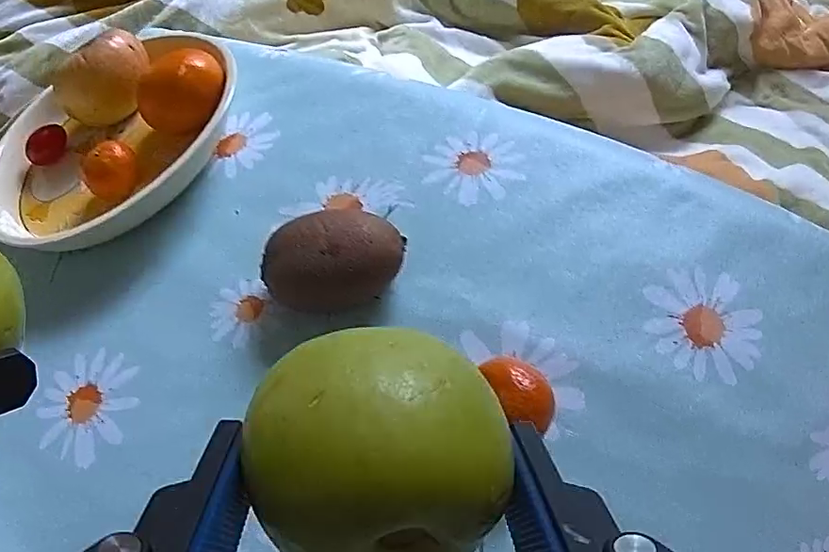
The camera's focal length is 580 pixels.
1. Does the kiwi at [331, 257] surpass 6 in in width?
No.
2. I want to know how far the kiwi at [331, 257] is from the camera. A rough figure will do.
10 in.
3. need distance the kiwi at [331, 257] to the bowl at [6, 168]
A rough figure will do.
11 in.
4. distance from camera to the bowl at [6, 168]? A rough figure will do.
14 in.
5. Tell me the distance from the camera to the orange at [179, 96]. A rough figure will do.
13 in.
